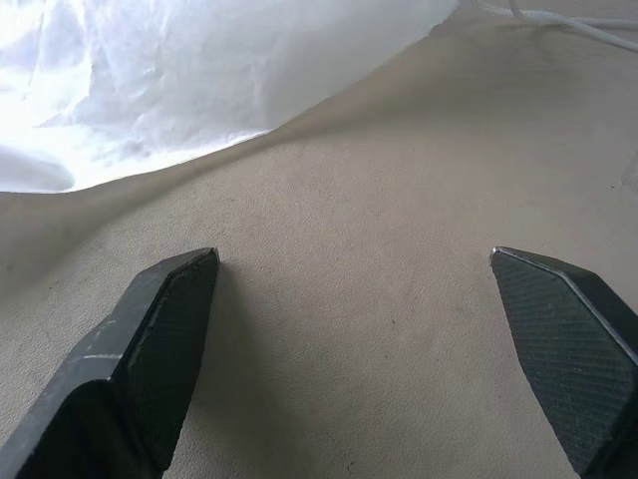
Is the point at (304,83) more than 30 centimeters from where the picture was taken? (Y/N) N
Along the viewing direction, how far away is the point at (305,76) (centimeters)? Around 12.9 centimeters
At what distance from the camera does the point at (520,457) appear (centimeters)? Around 8.2 centimeters
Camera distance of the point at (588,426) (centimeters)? Around 6.5 centimeters
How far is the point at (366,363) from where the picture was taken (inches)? Around 3.6 inches
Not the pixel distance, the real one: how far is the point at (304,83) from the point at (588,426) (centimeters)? Around 11.7 centimeters
